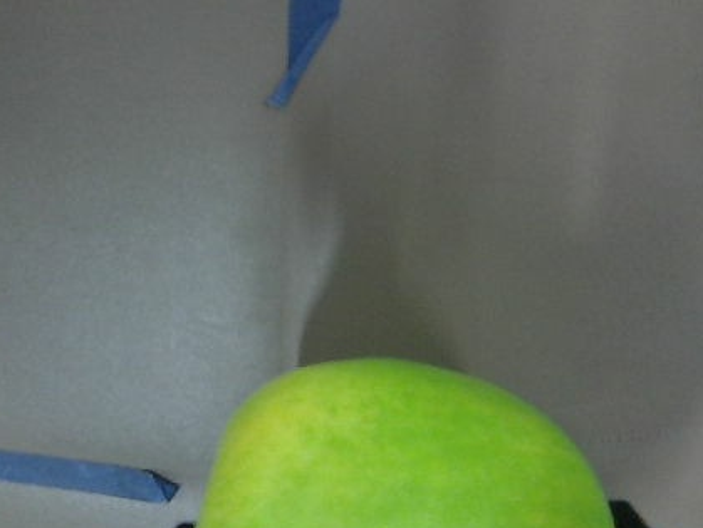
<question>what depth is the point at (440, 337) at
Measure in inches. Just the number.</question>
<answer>6.8</answer>
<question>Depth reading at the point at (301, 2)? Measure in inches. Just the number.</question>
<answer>5.9</answer>
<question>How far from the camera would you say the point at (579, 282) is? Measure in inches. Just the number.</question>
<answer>6.4</answer>
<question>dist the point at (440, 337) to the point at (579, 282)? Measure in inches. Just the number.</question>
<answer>1.3</answer>
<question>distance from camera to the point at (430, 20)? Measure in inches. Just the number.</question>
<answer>5.8</answer>
